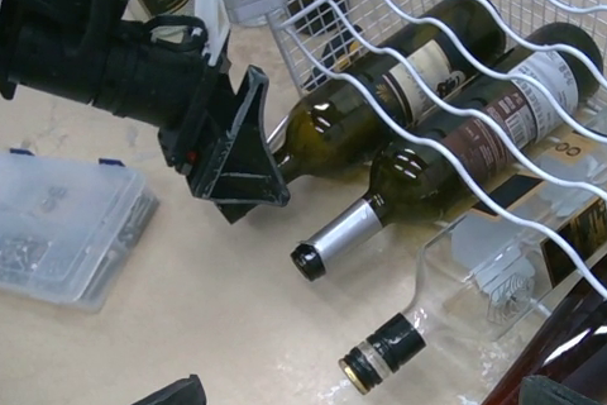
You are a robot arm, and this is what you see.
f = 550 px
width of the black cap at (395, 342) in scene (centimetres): 2.8
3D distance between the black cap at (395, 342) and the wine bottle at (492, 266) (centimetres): 7.9
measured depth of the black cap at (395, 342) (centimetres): 35.5
